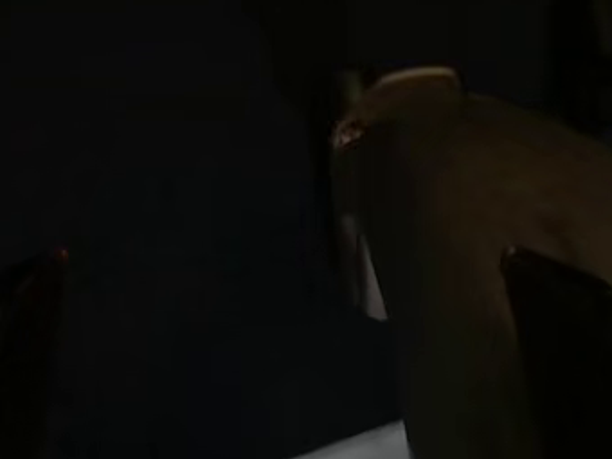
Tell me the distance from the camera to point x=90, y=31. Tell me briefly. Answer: Around 19.8 inches.
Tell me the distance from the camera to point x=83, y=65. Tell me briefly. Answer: Around 20.1 inches.
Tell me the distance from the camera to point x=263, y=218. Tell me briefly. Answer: Around 22.9 inches.
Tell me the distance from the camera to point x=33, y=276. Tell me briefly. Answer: Around 3.7 inches.
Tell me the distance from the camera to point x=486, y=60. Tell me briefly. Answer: Around 22.0 inches.
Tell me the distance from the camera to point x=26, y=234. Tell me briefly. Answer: Around 21.7 inches.
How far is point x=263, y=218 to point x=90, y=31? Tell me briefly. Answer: 7.7 inches or so.
